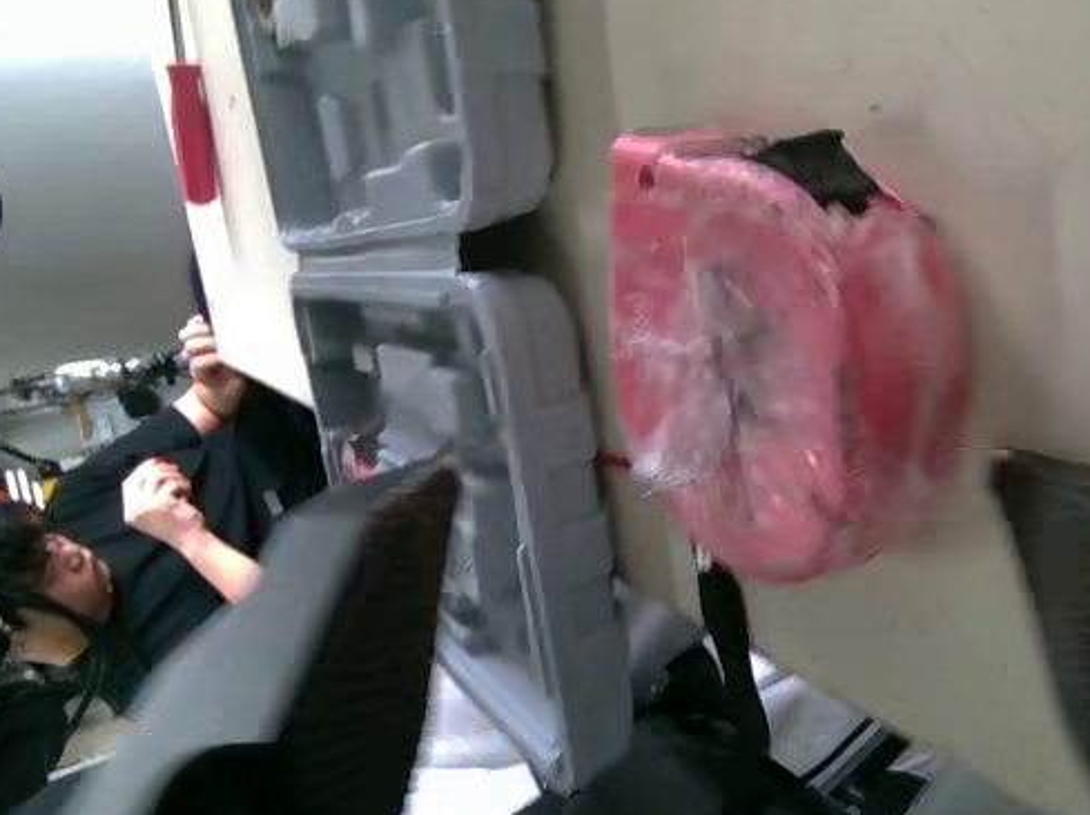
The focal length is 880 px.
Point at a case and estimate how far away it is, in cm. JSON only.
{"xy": [431, 364], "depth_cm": 22.3}
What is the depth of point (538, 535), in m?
0.180
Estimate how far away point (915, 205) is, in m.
0.105
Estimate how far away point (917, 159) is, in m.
0.103
